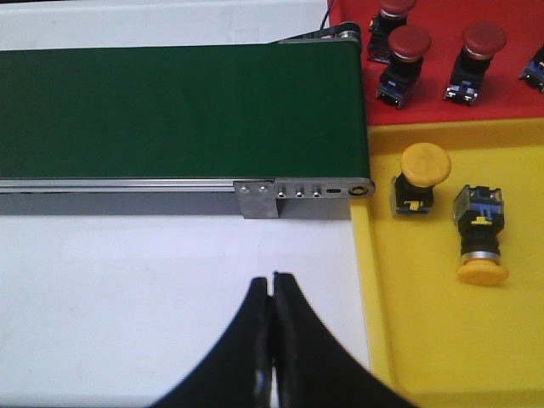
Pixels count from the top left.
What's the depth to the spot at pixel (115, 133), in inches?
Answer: 14.6
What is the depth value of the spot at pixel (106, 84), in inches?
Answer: 15.7
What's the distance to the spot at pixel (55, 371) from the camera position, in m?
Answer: 0.350
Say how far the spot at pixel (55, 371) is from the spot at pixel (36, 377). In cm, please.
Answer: 1.6
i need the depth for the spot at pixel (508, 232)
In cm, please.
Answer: 37.2
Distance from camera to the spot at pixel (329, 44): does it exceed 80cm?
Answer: No.
